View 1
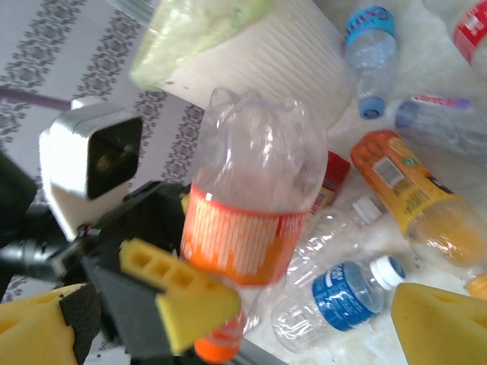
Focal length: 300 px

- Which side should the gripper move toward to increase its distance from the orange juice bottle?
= left
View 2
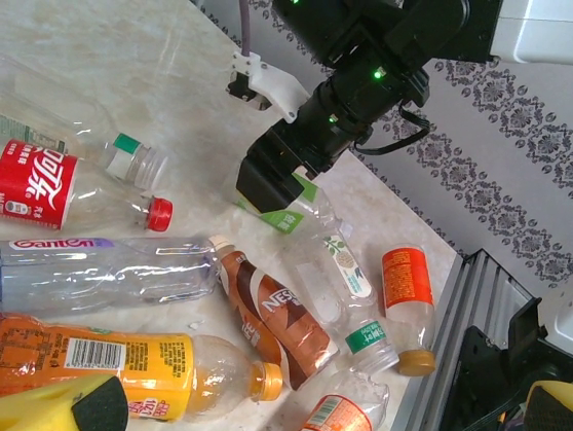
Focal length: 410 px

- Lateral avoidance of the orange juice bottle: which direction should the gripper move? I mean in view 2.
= right
